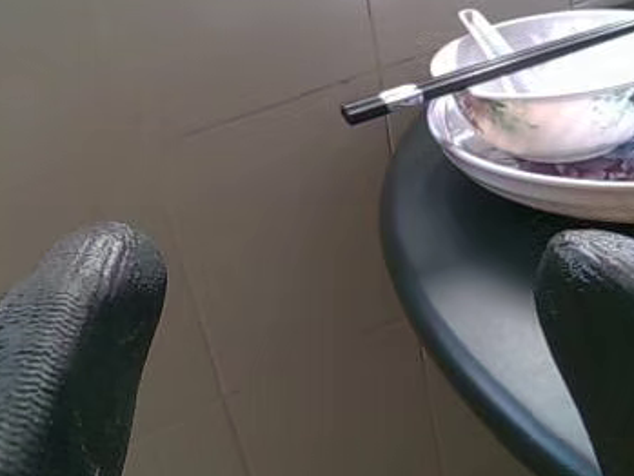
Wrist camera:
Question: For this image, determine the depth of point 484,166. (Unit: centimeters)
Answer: roughly 34.2 centimeters

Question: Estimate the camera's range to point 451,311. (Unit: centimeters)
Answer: roughly 31.5 centimeters

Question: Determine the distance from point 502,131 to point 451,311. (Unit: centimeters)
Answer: roughly 10.6 centimeters

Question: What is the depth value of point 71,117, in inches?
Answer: roughly 19.0 inches

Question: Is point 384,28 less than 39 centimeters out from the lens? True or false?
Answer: false

